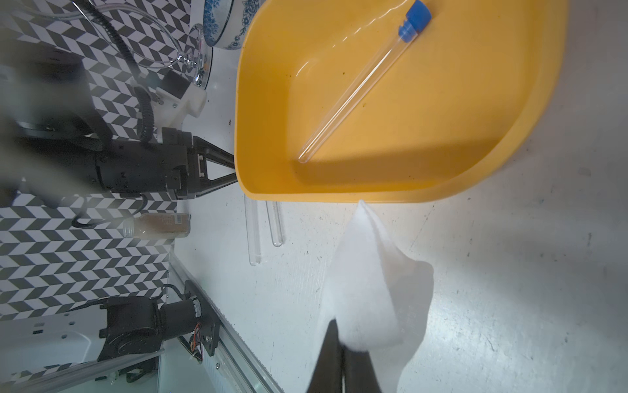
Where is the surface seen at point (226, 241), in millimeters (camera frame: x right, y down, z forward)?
(-177, 60, 382)

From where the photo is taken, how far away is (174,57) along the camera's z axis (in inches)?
23.91

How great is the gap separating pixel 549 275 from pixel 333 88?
20.8cm

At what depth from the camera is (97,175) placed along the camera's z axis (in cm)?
23.0

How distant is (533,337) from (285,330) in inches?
9.09

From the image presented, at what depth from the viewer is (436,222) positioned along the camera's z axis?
155 millimetres

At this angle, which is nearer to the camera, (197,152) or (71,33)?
(197,152)

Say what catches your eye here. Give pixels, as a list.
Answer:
- tissue [370, 289]

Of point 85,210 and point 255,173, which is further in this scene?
point 85,210

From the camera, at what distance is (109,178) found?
23.4 centimetres

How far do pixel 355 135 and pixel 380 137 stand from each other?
0.026 meters

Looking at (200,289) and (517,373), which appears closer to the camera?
(517,373)

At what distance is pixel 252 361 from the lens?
31.3 cm

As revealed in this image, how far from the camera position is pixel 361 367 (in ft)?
0.205

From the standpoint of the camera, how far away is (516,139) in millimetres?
78

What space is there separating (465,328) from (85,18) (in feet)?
2.717

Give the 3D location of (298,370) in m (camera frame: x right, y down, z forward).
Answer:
(-0.033, 0.173, 0.245)

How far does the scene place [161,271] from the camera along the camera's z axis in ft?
2.223
